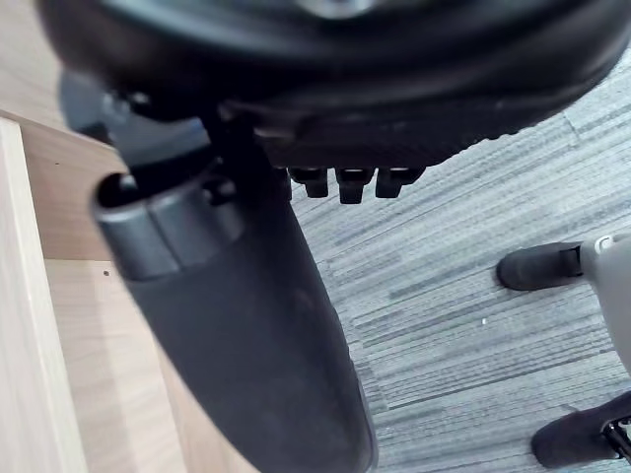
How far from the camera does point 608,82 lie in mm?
472

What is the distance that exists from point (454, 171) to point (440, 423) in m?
0.46

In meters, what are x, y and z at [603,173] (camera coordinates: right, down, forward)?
(0.450, -0.104, 0.469)

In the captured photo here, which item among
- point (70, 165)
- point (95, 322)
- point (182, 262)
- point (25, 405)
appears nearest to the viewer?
point (182, 262)

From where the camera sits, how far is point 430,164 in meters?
0.07

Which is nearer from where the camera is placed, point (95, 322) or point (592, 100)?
point (592, 100)

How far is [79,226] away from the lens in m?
0.52

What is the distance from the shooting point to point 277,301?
0.06 metres

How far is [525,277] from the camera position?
18.72 inches

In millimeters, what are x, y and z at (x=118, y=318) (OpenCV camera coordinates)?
(-460, 181, 678)

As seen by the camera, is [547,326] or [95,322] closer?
[547,326]

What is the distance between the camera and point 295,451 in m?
0.07

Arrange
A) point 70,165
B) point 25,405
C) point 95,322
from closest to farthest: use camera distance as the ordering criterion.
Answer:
point 25,405, point 70,165, point 95,322

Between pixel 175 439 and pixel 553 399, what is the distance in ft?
2.51

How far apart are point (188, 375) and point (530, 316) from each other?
0.59 m

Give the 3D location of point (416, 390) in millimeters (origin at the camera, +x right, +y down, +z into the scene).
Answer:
(180, 286, 562)

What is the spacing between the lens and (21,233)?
268mm

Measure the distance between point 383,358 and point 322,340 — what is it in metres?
0.57

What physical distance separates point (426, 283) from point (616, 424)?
1.121 ft

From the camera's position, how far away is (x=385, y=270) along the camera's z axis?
0.60 m

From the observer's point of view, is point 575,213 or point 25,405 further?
point 575,213

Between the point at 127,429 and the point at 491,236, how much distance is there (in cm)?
80.5

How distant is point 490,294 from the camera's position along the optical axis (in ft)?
1.72
